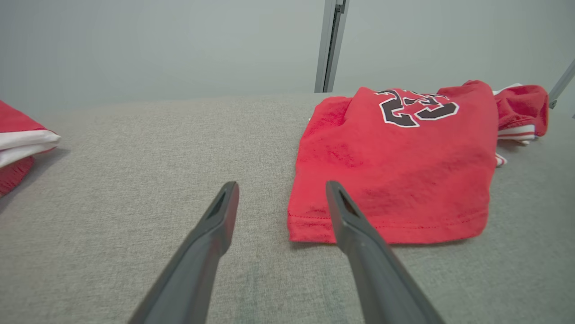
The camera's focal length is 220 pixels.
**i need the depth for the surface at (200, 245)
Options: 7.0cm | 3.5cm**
7.0cm

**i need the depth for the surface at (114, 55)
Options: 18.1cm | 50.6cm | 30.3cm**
50.6cm

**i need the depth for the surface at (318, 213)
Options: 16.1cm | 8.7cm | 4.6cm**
16.1cm

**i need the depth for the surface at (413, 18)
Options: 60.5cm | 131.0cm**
60.5cm

